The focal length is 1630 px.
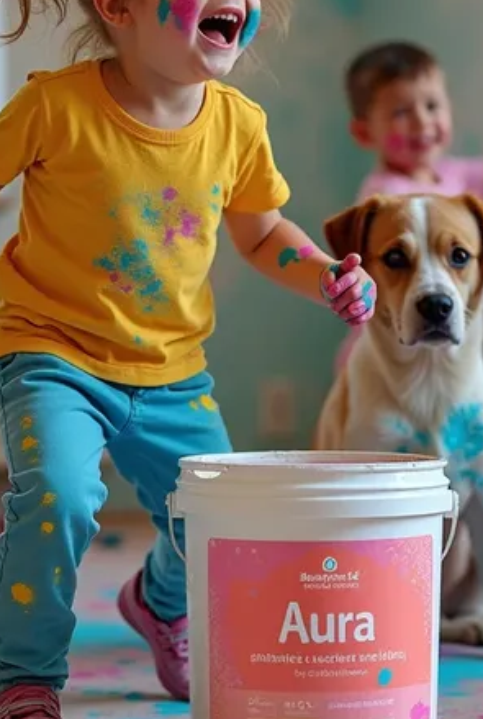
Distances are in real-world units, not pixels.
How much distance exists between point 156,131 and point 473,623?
95cm

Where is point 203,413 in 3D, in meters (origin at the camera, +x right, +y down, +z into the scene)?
(-0.05, 0.06, 1.97)

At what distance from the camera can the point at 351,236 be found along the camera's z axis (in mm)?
2340

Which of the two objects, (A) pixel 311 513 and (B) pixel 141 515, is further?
(B) pixel 141 515

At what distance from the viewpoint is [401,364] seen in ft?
7.64

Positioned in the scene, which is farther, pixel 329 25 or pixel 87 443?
pixel 329 25

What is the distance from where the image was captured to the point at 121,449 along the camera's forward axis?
1.95 m

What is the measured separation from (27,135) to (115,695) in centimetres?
74

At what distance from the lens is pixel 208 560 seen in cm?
165

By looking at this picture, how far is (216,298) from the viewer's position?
406 cm

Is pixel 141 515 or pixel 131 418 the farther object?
pixel 141 515

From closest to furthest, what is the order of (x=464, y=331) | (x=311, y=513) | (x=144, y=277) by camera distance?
(x=311, y=513)
(x=144, y=277)
(x=464, y=331)

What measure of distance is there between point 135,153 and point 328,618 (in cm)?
60

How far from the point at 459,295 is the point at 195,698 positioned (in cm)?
82

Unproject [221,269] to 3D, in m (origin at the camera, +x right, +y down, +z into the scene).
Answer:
(-0.05, -0.22, 4.06)

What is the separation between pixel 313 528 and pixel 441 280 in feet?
2.45

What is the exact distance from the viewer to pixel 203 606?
5.43ft

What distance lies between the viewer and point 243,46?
193 centimetres

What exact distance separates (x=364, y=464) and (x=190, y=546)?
0.20 meters

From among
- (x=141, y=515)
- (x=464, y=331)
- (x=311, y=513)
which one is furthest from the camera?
(x=141, y=515)

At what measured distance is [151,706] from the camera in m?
2.04

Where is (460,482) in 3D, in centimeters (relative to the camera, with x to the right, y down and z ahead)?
(31, 17, 233)

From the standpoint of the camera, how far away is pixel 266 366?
4.16 metres
